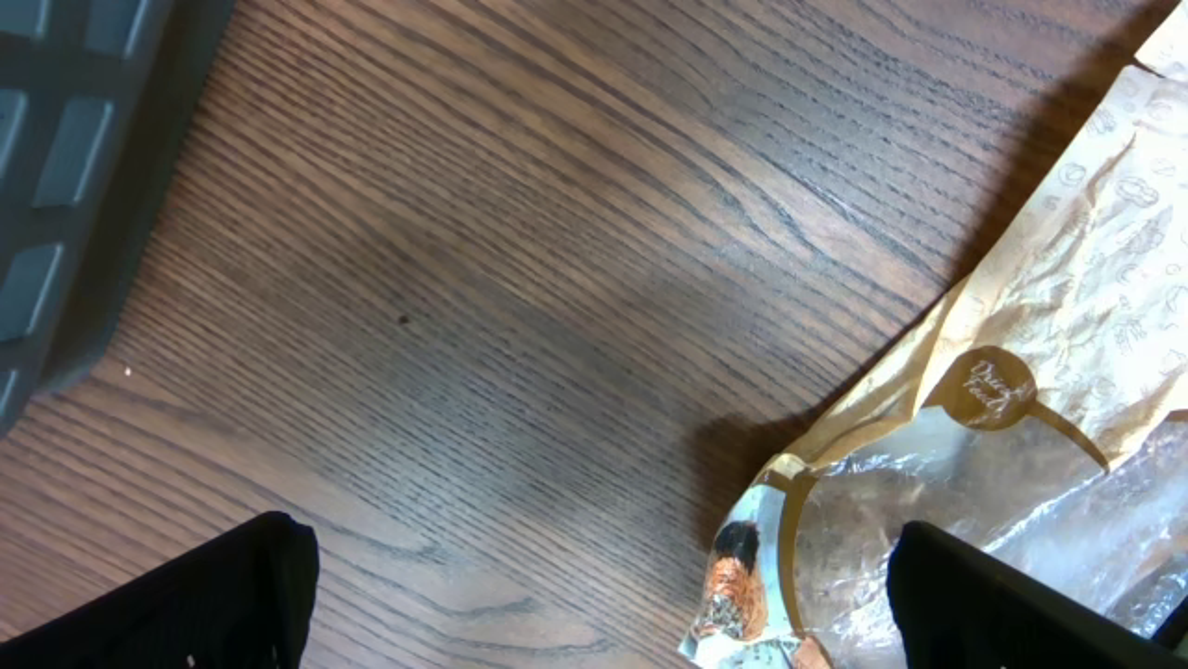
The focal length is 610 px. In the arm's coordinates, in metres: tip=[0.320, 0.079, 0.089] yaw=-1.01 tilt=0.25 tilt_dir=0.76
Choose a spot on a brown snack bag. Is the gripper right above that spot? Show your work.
Brown snack bag: pixel (999, 437)
Going straight down, the gripper lands at: (610, 377)
Gap right in the image ≈ 0.106 m
Gap up in the image ≈ -0.006 m
Image right, in the arm's axes = (cos(yaw), sin(yaw)) = (cos(-1.01), sin(-1.01)) = (0.532, -0.847)
Image up, in the arm's axes = (-sin(yaw), cos(yaw)) = (0.847, 0.532)
Move = gap right * image right + gap up * image up = 0.106 * (0.532, -0.847) + (-0.006) * (0.847, 0.532) = (0.051, -0.093) m
Target = tip + move = (0.320, 0.079) + (0.051, -0.093) = (0.371, -0.014) m
Distance to move = sqrt(0.051^2 + (-0.093)^2) = 0.106 m
Lined up (within 0.02 m)? 0.106 >= 0.02, so no
